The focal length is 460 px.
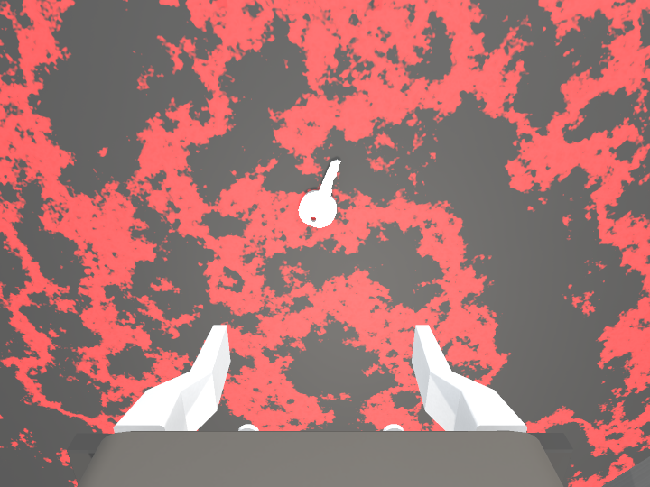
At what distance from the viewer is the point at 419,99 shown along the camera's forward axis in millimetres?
281

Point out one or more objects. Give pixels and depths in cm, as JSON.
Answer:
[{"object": "key", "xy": [320, 201], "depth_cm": 30.5}]

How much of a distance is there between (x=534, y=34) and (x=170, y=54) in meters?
0.21

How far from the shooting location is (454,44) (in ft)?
0.88

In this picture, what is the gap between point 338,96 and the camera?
0.28 metres

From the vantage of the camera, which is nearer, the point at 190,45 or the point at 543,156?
the point at 190,45

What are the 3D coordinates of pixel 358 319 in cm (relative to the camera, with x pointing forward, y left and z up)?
(34.8, -2.6, -5.8)

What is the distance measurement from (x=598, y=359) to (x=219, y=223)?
311 mm

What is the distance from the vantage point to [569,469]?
0.41m

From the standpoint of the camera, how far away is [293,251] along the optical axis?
0.32 meters

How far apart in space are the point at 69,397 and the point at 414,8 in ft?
1.29

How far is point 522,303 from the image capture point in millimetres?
341

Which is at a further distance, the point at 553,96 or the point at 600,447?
the point at 600,447

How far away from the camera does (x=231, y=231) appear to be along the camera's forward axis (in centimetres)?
31.9

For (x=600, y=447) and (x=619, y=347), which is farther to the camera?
(x=600, y=447)

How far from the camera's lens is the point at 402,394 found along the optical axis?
37.9cm

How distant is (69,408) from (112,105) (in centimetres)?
26.3

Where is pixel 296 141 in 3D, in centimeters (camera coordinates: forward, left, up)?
(29.2, 1.8, 6.5)
